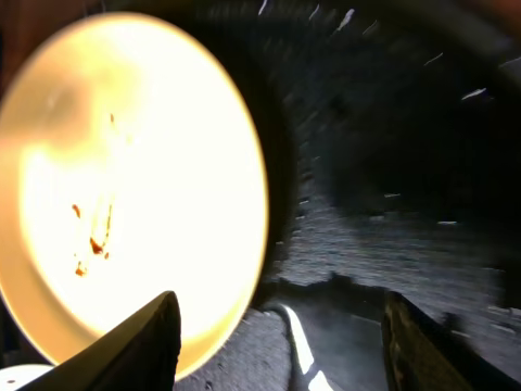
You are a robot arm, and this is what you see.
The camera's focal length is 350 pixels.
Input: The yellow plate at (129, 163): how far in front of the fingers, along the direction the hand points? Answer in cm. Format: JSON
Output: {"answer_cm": 10.5}
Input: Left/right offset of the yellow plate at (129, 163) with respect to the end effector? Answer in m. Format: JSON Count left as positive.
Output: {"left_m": 0.079}
